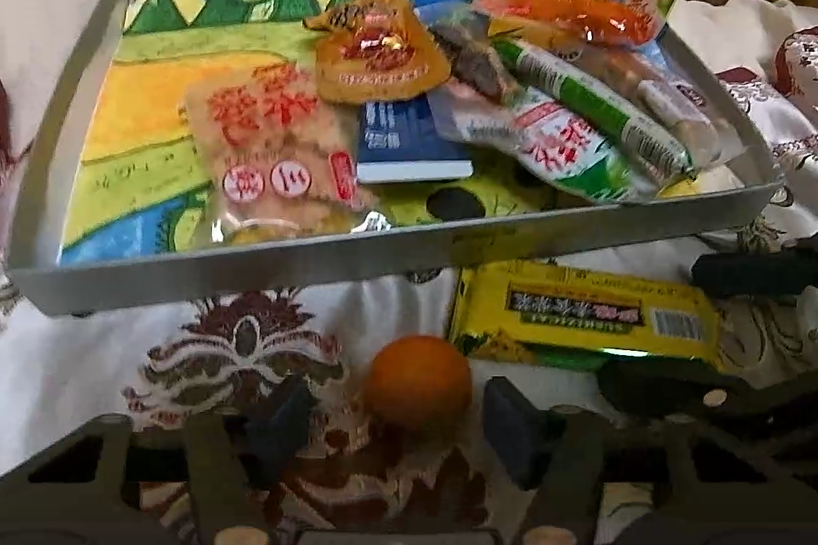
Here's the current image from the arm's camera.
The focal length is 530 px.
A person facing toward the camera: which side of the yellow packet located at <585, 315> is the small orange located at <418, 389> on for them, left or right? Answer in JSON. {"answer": "right"}
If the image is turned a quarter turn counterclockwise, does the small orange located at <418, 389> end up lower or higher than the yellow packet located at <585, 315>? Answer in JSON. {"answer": "lower"}
